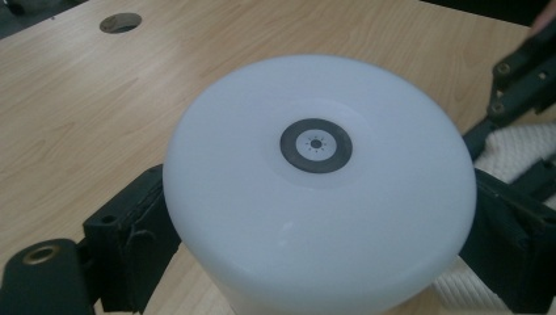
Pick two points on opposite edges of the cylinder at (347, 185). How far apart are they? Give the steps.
True size ≈ 6.9 cm
Edges: (164, 185), (475, 185)
Size in pixels = 475 - 164 = 311 px
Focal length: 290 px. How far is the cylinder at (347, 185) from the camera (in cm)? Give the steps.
Depth = focal length · true size / size in pixels = 290 · 6.9 / 311 = 6.4 cm
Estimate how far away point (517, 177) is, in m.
0.131
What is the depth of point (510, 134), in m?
0.136
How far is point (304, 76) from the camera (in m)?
0.078
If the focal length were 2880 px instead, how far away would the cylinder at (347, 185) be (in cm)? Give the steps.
Depth = focal length · true size / size in pixels = 2880 · 6.9 / 311 = 63.9 cm
